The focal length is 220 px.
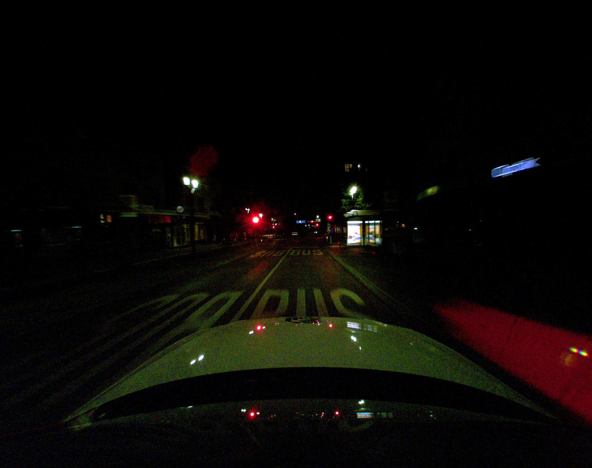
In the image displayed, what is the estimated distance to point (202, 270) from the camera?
370 inches

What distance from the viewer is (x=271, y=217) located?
52.8 metres

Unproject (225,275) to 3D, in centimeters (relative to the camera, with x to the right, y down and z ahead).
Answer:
(-279, 157, 824)

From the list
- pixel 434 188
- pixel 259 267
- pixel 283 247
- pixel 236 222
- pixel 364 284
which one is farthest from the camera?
pixel 283 247

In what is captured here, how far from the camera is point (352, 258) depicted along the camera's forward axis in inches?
436

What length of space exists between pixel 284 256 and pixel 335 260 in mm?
3478

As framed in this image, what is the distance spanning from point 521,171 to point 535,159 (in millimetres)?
425

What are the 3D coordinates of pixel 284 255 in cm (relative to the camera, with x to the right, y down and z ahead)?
(-107, 146, 1467)

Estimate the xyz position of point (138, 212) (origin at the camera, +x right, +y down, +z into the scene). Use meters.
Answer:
(-6.77, -0.83, 9.26)

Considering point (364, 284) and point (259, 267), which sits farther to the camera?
point (259, 267)

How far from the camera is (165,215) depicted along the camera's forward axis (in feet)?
66.1

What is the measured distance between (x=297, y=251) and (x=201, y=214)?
1326 centimetres

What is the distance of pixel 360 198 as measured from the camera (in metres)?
20.0

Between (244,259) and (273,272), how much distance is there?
18.6 feet

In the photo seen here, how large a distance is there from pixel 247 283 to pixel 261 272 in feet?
5.74

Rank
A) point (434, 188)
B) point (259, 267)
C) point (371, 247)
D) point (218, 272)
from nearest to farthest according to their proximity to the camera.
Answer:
point (218, 272) < point (259, 267) < point (434, 188) < point (371, 247)

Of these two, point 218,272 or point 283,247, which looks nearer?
point 218,272

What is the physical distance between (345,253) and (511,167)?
330 inches

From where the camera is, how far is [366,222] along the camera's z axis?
18172 mm

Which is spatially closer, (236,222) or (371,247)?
(371,247)

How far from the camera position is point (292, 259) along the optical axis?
12014 millimetres

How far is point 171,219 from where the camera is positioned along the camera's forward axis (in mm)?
20569

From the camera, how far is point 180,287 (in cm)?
668
